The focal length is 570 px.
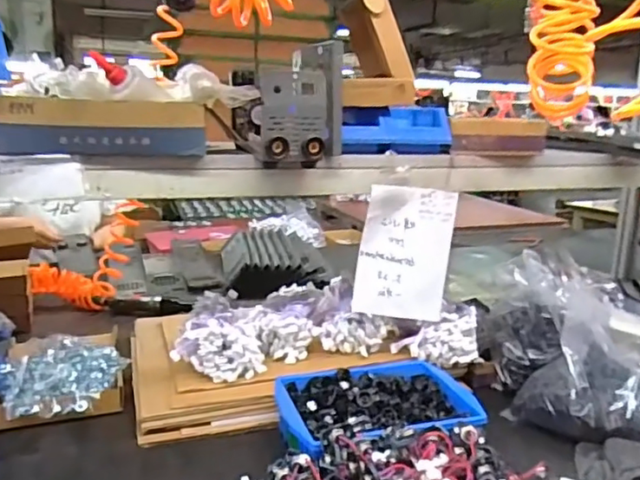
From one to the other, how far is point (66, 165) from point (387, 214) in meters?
0.472

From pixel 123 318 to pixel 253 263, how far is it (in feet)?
1.081

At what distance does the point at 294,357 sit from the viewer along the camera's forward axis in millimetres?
931

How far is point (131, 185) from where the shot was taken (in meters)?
0.757

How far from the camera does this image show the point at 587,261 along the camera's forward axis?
230.5 centimetres

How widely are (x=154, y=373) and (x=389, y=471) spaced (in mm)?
468

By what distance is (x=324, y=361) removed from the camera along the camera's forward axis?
939 millimetres

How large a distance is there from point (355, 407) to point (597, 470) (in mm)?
309

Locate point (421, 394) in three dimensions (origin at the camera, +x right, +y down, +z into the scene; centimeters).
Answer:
(14.2, 21.6, 79.5)

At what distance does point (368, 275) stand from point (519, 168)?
33.9 cm

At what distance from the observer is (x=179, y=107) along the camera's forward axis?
0.741 meters

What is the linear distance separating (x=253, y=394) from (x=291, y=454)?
200 mm

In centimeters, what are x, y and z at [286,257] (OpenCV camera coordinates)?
(-8.7, 4.6, 148.9)

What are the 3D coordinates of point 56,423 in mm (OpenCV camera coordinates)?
(-380, 265, 823)

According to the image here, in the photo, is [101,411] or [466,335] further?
[466,335]

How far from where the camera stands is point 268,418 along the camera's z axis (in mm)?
809

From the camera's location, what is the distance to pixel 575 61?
769 millimetres

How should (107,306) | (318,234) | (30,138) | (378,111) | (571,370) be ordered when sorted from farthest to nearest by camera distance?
(318,234)
(107,306)
(378,111)
(571,370)
(30,138)

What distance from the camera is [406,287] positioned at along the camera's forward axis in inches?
36.44

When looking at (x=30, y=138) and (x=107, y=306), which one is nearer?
(x=30, y=138)

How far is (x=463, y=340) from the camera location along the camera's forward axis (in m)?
0.924

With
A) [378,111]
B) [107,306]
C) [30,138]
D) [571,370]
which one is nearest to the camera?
[30,138]

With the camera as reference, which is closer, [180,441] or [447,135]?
[180,441]
